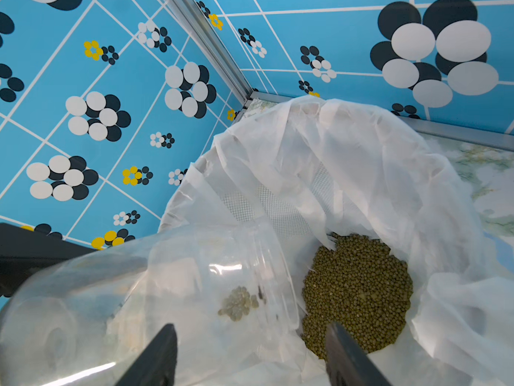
**Question:** Does the white bag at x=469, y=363 lie closer than 0.05 meters to the tips of the claw? True or false?
**Answer:** False.

